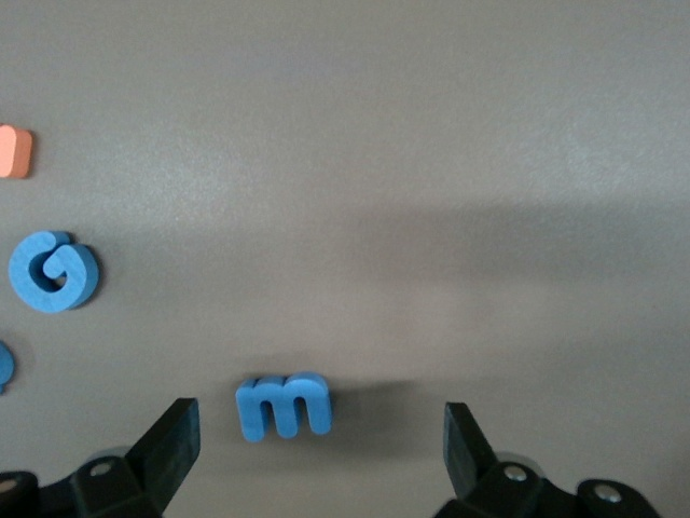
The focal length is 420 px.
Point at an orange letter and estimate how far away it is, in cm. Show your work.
Pixel: (14, 151)
Opposite edges: (16, 127), (16, 178)
Size in pixels = 178 − 127 = 51 px
Real size ≈ 1.9 cm
Distance = focal length × real size ÷ size in pixels = 420 × 1.9 ÷ 51 = 15.6 cm
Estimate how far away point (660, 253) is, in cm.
16.0
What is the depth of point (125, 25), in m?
0.159
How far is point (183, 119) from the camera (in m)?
0.163
